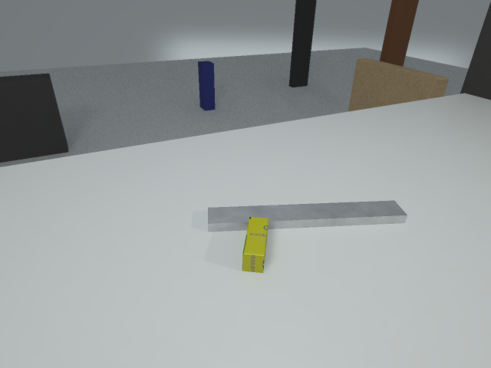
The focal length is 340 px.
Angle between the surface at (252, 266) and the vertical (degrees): 0
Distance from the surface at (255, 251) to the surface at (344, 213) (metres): 0.14
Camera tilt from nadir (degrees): 60
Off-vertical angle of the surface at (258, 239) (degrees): 90
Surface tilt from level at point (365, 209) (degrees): 0
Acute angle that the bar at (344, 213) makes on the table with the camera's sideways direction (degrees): 6
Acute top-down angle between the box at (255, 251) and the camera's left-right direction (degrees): 83
